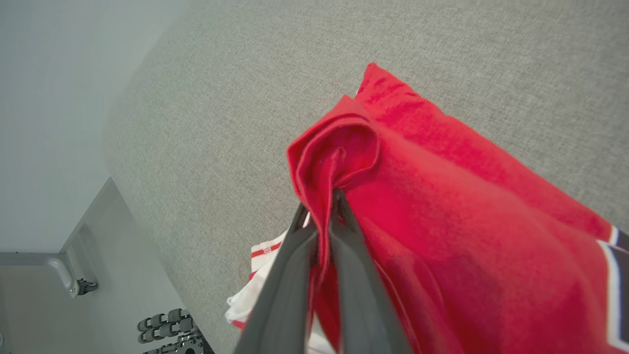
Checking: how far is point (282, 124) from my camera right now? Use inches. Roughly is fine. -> 8
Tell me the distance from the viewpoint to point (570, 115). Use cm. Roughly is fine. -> 13
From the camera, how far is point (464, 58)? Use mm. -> 160
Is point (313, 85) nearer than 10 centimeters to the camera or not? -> No
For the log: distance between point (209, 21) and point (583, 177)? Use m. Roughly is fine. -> 0.39
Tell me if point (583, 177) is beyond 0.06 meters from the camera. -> Yes
